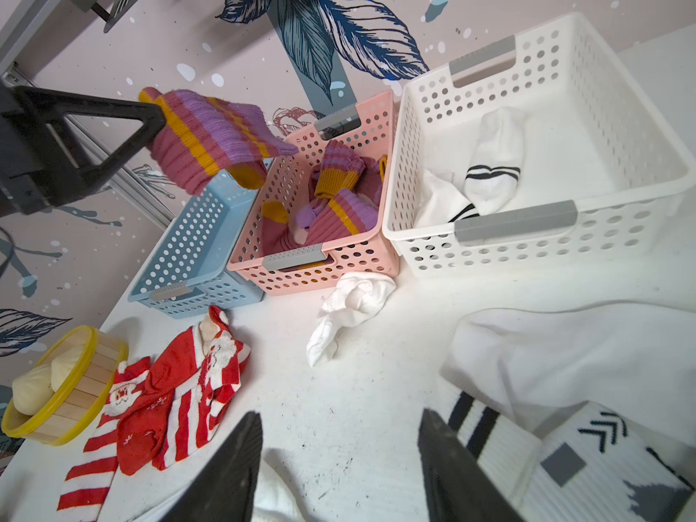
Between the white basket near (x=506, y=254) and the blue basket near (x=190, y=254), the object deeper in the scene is the blue basket.
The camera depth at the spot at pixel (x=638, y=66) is 37 centimetres.
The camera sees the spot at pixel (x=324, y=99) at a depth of 55 centimetres.
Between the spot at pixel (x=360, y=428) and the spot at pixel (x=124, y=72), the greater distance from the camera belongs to the spot at pixel (x=124, y=72).
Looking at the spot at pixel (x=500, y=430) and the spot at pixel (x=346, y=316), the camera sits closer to the spot at pixel (x=500, y=430).
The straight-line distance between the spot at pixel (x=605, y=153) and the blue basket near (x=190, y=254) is 62 centimetres.
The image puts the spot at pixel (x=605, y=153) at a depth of 31 centimetres.
